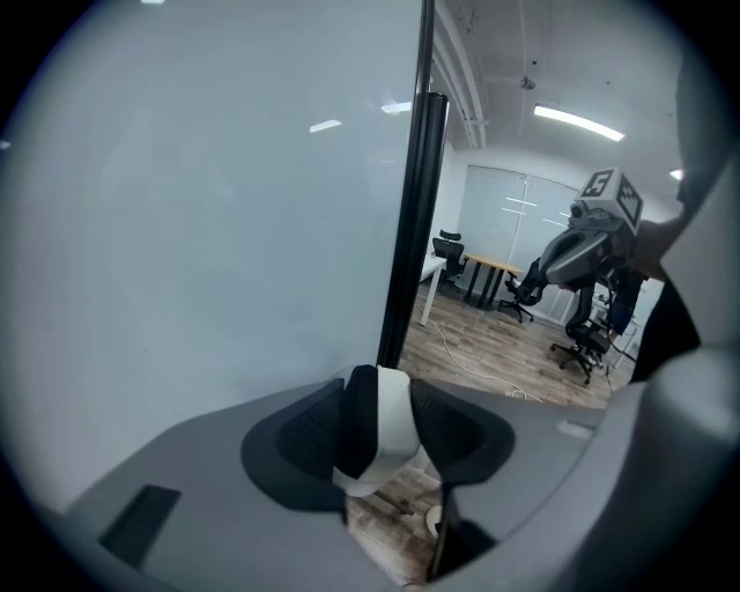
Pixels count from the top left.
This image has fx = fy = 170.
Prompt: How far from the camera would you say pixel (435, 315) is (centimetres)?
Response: The depth is 223 cm.

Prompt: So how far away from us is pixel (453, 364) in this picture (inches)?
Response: 57 in or so.

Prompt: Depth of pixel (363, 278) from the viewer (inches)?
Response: 4 in, roughly.

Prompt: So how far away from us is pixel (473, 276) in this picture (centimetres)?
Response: It's about 286 cm away.

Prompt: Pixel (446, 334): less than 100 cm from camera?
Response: no

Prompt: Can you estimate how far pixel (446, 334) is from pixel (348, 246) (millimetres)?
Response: 2014 mm or so.

